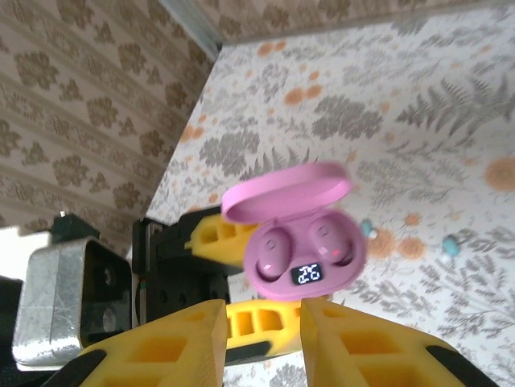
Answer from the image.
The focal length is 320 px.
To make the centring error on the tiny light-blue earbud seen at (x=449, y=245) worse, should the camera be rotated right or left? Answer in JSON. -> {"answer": "left"}
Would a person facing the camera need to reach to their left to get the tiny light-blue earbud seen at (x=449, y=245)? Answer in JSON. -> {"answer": "yes"}
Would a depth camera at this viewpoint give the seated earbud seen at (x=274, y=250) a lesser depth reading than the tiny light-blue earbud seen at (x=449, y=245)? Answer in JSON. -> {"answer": "yes"}
